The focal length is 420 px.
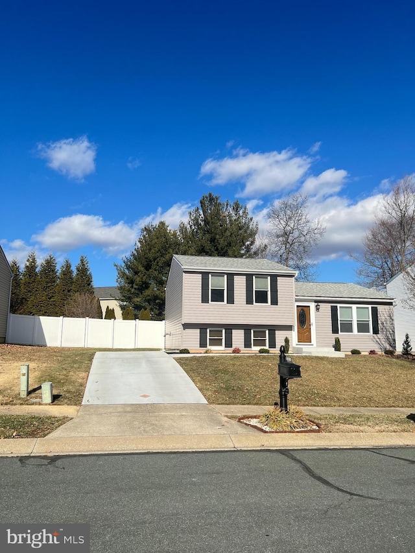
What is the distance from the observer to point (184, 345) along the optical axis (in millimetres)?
23141

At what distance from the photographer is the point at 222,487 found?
5281 millimetres

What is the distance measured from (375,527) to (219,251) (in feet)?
123

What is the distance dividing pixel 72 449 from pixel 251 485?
128 inches

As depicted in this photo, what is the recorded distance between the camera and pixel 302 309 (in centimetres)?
2473

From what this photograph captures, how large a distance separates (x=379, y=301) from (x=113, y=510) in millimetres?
23599

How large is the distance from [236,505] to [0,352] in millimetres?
16403

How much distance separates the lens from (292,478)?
5.73 meters

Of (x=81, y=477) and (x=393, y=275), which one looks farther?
(x=393, y=275)

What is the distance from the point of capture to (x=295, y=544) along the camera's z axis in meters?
3.79

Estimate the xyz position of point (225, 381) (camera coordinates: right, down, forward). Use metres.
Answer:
(0.61, 3.49, 13.99)

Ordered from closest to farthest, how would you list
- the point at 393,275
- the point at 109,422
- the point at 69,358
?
the point at 109,422, the point at 69,358, the point at 393,275

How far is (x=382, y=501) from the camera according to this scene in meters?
4.95

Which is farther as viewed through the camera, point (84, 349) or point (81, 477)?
point (84, 349)

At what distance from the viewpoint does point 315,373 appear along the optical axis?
15.9 meters

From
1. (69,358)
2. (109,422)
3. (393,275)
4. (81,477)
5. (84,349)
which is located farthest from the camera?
(393,275)

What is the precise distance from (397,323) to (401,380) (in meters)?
19.0

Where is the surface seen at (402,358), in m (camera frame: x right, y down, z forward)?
(10.54, 4.42, 22.80)

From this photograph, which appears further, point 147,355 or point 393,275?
point 393,275

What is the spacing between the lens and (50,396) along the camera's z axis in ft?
34.2

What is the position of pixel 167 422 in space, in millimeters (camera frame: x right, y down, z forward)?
(-856, 3132, 9047)

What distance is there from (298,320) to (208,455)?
1849 cm

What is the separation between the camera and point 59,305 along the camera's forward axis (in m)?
42.0
